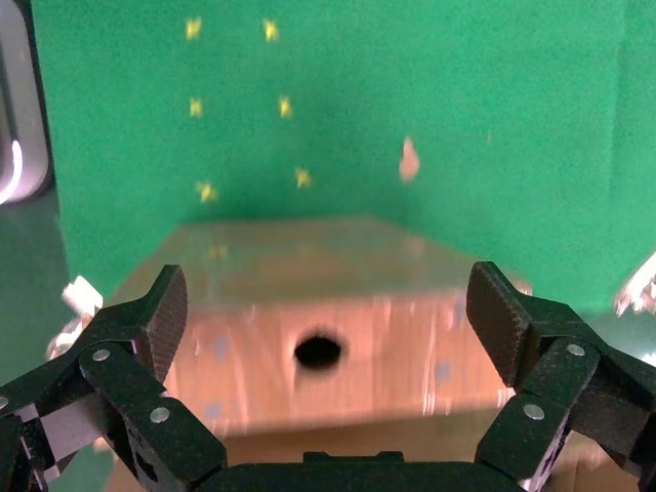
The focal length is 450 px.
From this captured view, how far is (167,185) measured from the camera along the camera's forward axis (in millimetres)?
405

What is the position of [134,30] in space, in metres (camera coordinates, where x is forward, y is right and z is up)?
(0.378, -0.168, 0.187)

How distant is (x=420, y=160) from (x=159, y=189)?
244 mm

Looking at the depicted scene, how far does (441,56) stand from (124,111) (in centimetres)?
28.7

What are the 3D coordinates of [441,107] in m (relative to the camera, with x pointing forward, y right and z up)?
(0.415, 0.102, 0.127)

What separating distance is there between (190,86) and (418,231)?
24.9 cm

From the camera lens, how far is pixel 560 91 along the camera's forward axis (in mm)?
424

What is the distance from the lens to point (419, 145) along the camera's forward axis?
0.420 m

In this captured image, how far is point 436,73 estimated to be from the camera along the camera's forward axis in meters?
0.409

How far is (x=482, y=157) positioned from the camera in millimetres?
428

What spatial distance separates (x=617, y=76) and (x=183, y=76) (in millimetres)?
395

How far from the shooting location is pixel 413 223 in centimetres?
43.3

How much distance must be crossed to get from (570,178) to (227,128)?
0.328 metres

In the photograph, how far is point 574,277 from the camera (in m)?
0.462

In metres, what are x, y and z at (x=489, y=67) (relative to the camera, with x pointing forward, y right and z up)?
(0.413, 0.145, 0.161)

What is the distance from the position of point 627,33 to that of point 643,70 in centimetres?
3.7

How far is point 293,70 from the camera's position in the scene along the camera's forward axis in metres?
0.396

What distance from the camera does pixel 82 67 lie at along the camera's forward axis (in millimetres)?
379
